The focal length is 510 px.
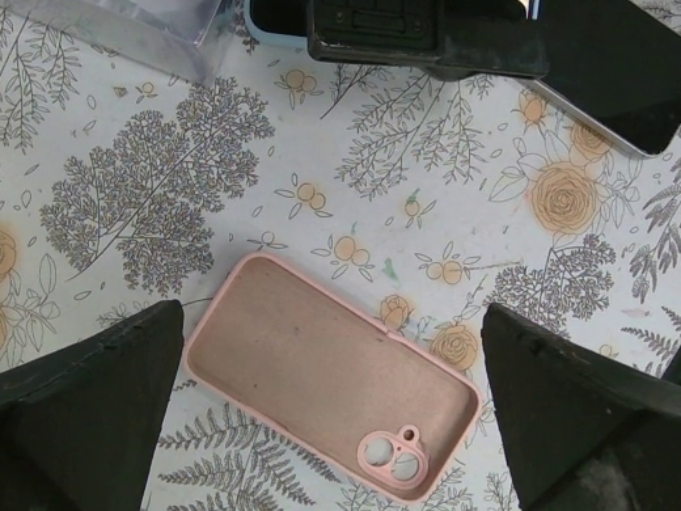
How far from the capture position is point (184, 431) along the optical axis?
0.881ft

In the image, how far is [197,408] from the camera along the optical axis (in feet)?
0.883

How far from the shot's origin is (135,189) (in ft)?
0.866

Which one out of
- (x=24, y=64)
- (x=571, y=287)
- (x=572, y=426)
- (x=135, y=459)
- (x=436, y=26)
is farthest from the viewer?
(x=571, y=287)

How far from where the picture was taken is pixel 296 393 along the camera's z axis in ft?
0.887

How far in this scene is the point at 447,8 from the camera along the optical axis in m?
0.191

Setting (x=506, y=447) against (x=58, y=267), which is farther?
(x=58, y=267)

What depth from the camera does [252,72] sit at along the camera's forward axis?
270 millimetres

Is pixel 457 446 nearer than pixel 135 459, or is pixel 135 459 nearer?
pixel 135 459

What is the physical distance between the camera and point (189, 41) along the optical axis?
0.723ft

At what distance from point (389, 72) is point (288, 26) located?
0.215 feet

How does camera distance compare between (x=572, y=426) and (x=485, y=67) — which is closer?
(x=572, y=426)

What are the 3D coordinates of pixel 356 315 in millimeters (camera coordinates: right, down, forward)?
(9, 31, 269)

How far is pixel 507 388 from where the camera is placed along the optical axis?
12.7 centimetres

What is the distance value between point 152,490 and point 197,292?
10.7 centimetres

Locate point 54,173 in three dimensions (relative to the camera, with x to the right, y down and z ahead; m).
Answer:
(-0.147, -0.042, 0.259)

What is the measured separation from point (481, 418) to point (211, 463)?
0.489 feet

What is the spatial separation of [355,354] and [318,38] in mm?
162

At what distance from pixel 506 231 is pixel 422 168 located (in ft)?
0.194

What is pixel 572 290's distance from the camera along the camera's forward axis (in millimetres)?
291

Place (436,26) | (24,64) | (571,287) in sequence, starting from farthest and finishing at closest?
(571,287), (24,64), (436,26)

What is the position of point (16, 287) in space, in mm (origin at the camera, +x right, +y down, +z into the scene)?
(-166, 16, 258)

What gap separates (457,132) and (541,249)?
81 mm
